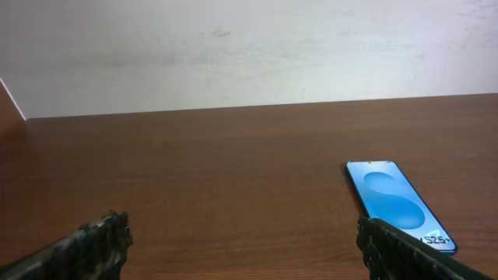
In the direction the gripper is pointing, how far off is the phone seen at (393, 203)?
7.1 in
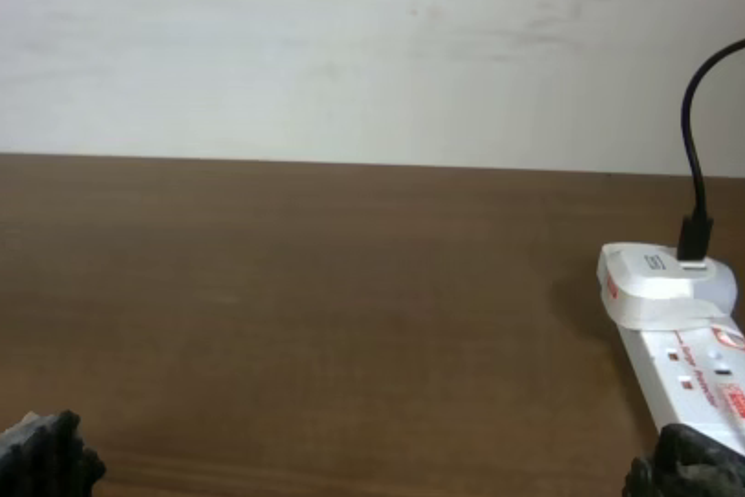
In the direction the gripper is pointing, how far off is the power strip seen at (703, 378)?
7.3 in
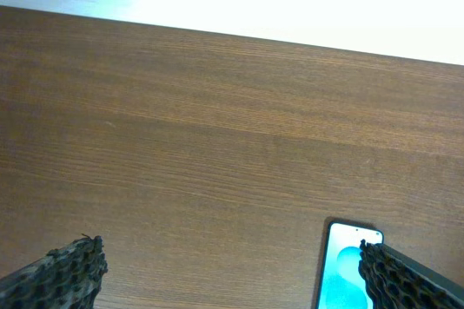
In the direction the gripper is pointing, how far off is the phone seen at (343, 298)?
7.3 in
